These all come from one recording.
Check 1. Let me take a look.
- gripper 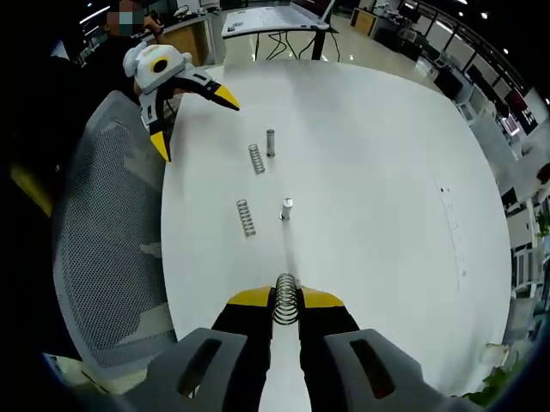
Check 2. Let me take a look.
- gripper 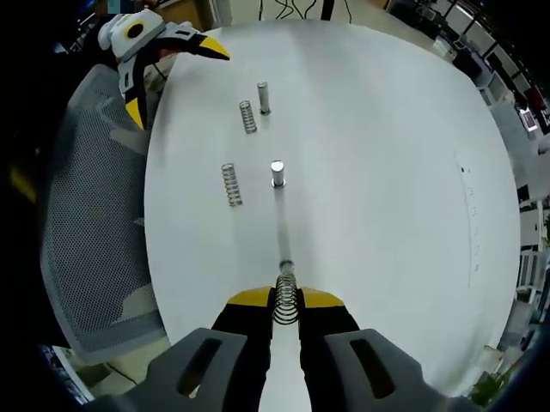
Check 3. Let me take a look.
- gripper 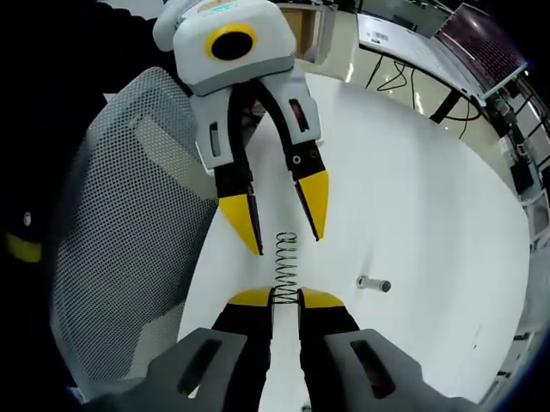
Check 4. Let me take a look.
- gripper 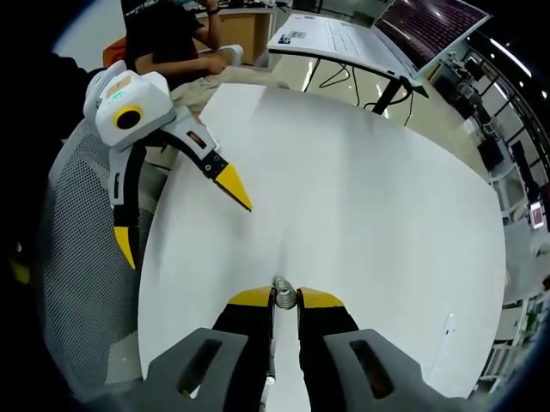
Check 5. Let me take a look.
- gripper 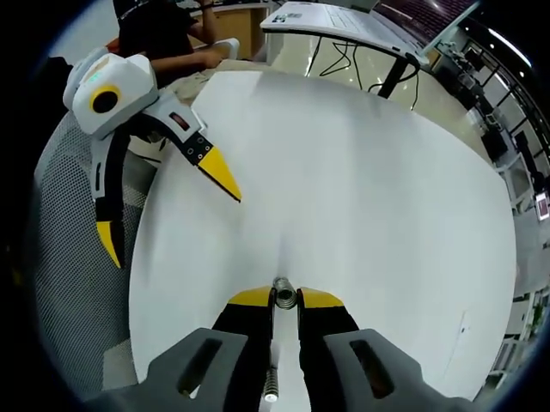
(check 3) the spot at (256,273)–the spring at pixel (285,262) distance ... 1.4in
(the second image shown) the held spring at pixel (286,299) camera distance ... 4.5in
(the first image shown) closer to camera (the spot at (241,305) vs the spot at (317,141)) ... The spot at (241,305)
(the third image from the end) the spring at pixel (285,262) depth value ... 8.0in
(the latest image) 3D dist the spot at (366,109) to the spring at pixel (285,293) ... 13.4in
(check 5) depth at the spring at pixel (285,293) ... 4.7in
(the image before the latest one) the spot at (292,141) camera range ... 11.4in
